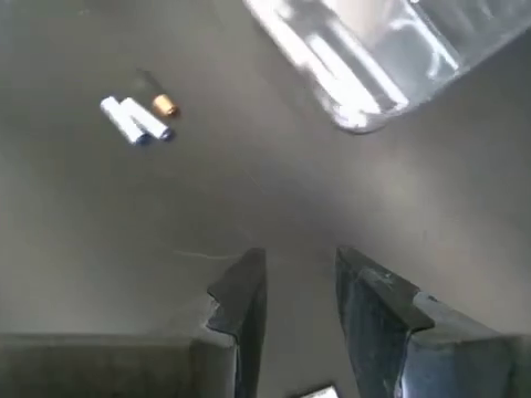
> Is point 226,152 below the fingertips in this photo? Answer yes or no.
No
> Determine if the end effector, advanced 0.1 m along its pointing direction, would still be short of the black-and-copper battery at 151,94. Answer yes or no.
Yes
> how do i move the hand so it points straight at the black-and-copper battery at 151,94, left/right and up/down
Left: 0.099 m and up: 0.037 m
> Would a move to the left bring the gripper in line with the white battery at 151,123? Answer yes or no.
Yes
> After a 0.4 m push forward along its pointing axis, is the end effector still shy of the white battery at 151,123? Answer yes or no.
No
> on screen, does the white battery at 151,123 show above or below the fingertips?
Above
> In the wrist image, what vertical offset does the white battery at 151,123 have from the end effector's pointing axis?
Up: 0.017 m
